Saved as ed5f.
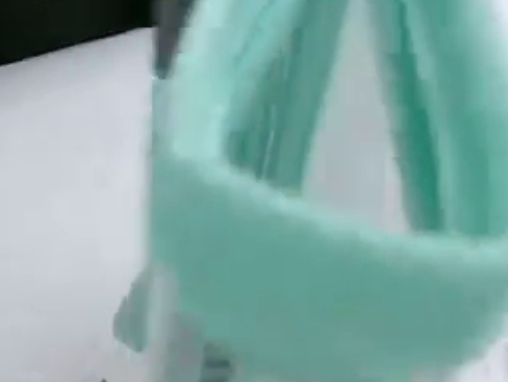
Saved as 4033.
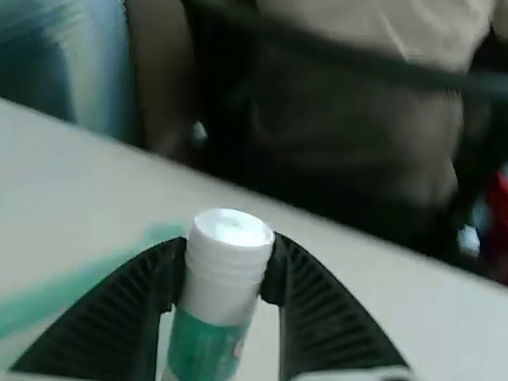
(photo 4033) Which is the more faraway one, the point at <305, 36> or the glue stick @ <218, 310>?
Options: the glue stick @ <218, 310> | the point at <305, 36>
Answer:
the point at <305, 36>
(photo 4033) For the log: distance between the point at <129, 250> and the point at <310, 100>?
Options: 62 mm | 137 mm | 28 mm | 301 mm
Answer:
301 mm
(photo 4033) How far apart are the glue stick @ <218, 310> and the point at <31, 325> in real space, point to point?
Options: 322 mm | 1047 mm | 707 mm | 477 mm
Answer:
322 mm
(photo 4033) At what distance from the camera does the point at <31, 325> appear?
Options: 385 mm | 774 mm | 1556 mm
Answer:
385 mm
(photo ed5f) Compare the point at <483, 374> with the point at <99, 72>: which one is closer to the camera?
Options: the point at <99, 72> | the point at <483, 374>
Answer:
the point at <483, 374>
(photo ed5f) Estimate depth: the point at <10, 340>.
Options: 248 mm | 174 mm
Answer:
248 mm
